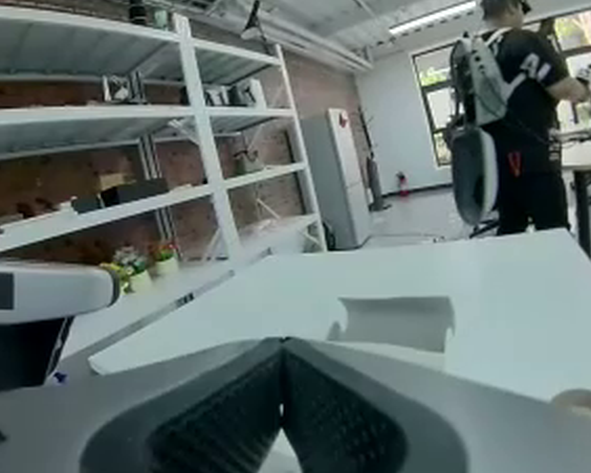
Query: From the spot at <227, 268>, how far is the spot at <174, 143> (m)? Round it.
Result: Roughly 1.1 m
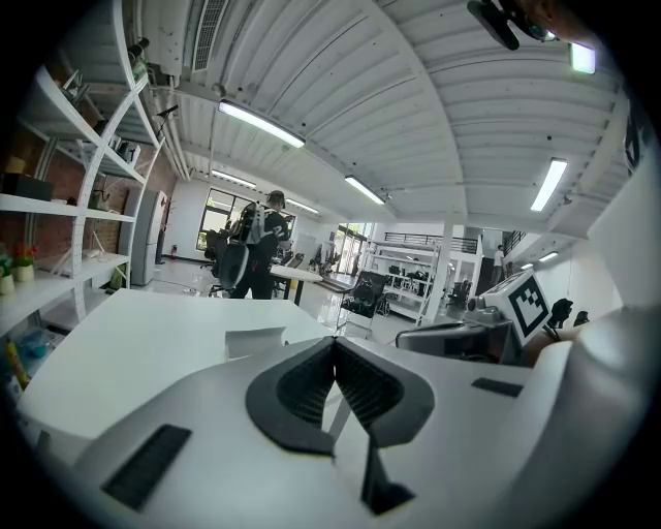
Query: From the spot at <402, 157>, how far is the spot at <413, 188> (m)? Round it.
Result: Roughly 0.8 m
